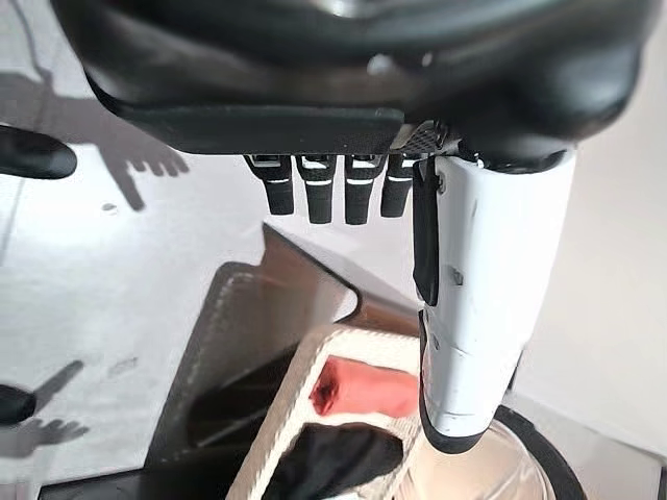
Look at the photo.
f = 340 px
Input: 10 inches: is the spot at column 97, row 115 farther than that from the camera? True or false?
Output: true
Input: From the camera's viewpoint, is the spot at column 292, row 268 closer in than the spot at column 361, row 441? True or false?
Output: false
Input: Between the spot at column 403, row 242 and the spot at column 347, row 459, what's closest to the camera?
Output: the spot at column 347, row 459
